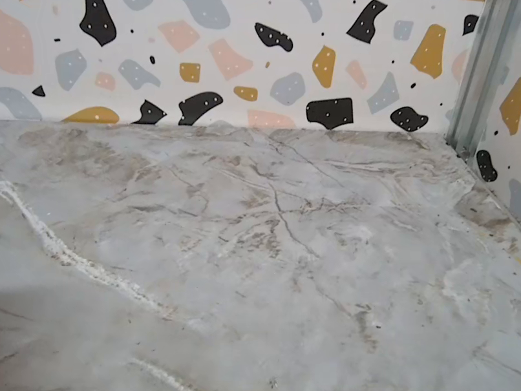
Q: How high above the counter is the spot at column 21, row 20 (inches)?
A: approx. 2.9 inches
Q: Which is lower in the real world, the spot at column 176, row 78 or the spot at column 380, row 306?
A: the spot at column 380, row 306
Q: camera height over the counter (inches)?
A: approx. 7.6 inches
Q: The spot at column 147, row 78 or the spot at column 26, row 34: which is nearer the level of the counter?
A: the spot at column 147, row 78
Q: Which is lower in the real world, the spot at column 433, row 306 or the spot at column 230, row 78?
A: the spot at column 433, row 306
